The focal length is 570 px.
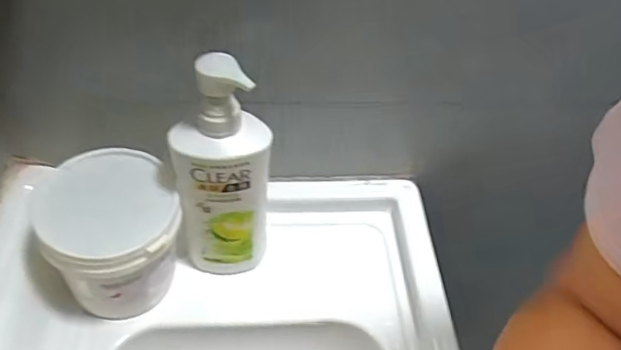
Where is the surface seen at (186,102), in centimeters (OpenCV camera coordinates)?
(-12.3, -7.2, 56.5)

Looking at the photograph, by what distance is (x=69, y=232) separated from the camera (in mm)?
551

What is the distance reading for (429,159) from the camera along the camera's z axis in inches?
25.98

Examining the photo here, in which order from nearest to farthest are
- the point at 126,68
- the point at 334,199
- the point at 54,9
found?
the point at 54,9
the point at 126,68
the point at 334,199

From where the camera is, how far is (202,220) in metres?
0.538

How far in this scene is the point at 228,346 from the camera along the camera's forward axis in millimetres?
576

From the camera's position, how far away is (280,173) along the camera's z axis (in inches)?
25.93

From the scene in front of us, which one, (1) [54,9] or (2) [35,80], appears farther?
(2) [35,80]

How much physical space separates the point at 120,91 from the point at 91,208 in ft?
0.394

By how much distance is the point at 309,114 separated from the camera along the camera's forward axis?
1.952ft

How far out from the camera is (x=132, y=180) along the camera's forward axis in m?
0.546

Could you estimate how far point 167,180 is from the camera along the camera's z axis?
52.5cm

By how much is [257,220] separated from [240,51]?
16.5 centimetres

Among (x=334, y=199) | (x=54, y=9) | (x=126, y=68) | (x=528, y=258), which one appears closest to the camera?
(x=54, y=9)

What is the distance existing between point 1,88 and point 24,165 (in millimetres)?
90

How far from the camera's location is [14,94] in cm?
56.2

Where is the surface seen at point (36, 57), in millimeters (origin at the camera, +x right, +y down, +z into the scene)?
(-259, -111, 537)

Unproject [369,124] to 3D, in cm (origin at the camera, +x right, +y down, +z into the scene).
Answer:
(6.3, -5.4, 61.0)

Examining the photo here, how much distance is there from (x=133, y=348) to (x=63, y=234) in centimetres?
12.9

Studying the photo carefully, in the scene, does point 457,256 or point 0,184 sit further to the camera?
point 457,256

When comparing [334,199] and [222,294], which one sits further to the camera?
[334,199]

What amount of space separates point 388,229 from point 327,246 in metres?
0.075

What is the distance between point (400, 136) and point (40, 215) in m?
0.374
